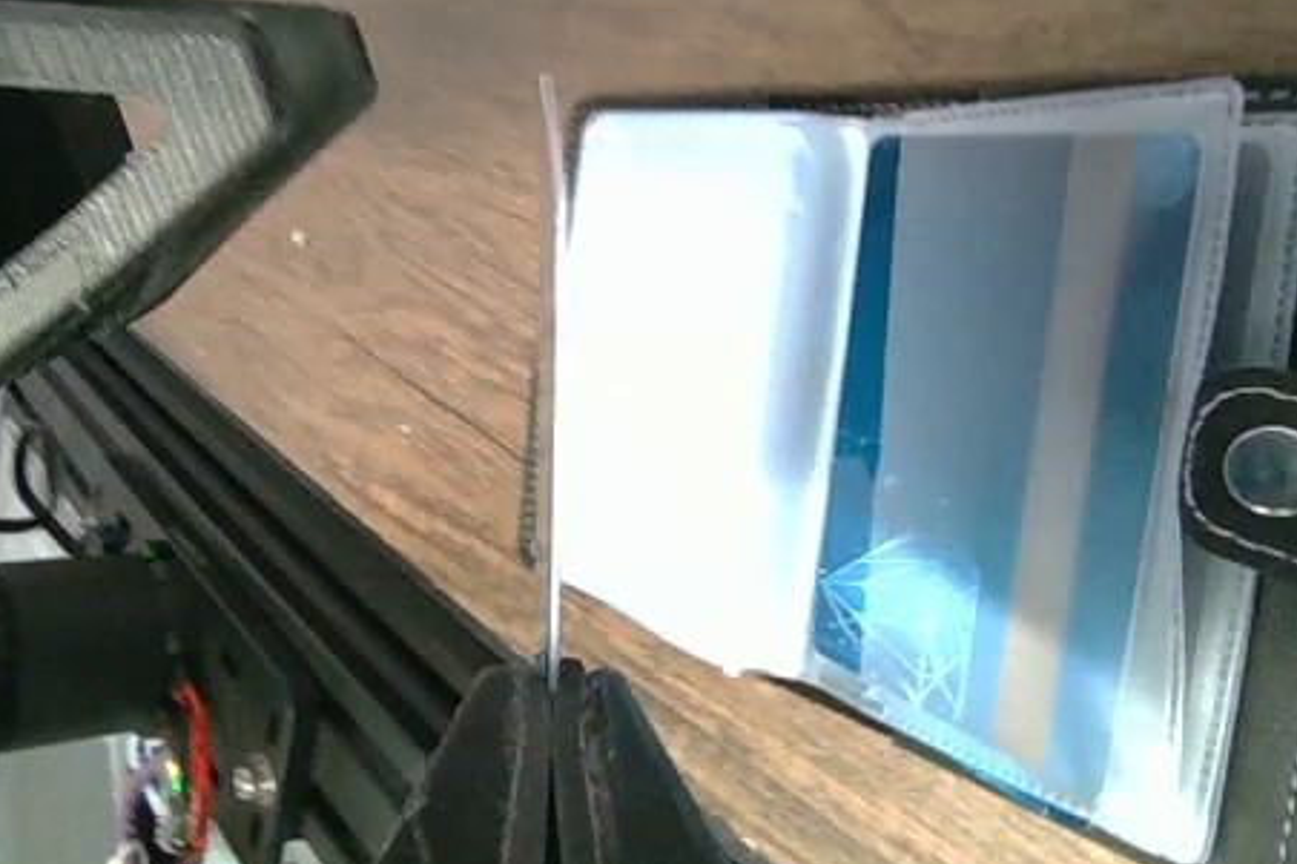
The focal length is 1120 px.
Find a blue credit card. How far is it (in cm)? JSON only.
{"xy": [1020, 259], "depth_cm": 15.7}
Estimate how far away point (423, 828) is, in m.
0.07
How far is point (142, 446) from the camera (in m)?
0.45
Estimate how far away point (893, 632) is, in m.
0.17
